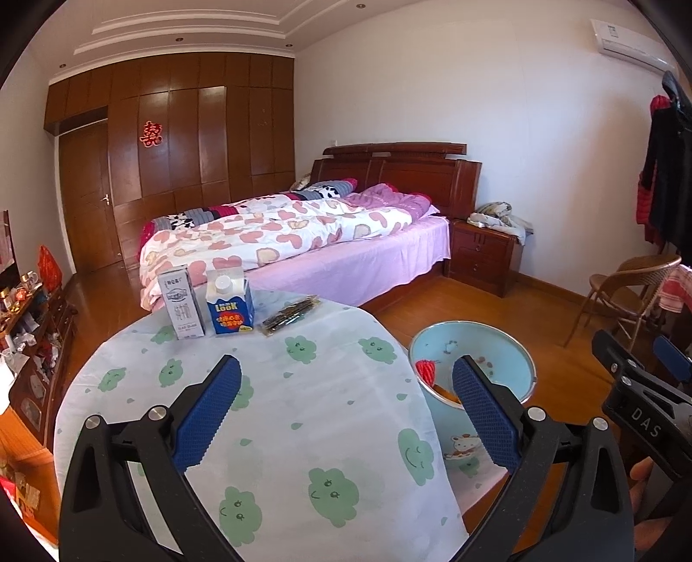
Input: Not the pixel distance, the real one: how far is point (197, 149) from point (413, 405) in centimetres? Round it. Digits only.
Output: 356
Input: Camera distance of point (443, 423) in centimetres? Round it. Digits only.
Output: 33
Input: between point (197, 149) and point (398, 205) which is further from camera
Output: point (197, 149)
Input: Check which of point (413, 405) and point (164, 197) is farther from the camera.
Output: point (164, 197)
Input: How far is point (336, 176) from me, looking through this camera in centimetres? Round it. Digits only.
Output: 281
